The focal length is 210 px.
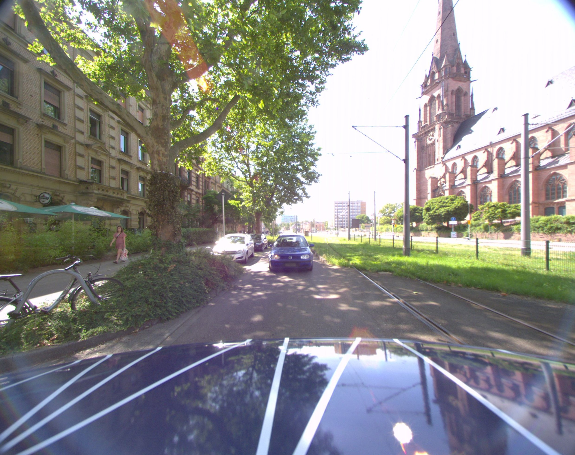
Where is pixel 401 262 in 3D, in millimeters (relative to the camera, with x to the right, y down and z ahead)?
(5134, 1602, 9529)

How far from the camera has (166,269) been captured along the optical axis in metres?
5.16

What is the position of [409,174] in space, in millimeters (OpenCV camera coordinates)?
(6358, -2712, 11116)

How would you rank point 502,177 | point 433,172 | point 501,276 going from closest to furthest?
point 501,276, point 502,177, point 433,172

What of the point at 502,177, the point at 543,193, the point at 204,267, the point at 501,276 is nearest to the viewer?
the point at 204,267

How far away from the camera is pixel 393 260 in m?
9.75

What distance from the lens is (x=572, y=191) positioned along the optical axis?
107ft

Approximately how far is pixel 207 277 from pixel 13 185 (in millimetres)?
15107

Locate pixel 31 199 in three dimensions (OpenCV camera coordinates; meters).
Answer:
(-15.34, -1.68, 12.68)

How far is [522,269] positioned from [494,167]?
162 ft

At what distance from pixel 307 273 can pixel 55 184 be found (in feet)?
57.8

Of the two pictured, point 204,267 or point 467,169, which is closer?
point 204,267

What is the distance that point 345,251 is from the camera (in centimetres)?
1544

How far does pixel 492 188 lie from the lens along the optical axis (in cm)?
4418

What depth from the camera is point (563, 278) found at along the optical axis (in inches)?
256

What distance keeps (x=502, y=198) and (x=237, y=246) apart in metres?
55.4

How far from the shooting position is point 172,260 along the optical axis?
5.92m

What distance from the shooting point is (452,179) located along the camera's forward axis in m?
52.2

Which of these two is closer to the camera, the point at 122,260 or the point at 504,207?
the point at 122,260

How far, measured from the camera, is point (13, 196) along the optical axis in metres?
11.9

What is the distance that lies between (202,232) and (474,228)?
41242 millimetres

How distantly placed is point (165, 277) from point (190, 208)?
28381 mm

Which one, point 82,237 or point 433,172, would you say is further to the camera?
point 433,172
